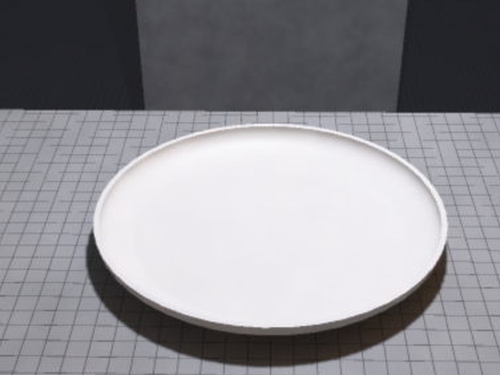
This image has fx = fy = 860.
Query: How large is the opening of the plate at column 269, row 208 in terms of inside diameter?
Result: 0.187 m
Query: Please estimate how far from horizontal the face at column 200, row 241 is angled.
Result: 0 degrees
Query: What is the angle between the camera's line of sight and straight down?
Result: 57 degrees
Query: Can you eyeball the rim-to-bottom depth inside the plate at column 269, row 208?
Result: 0.014 m
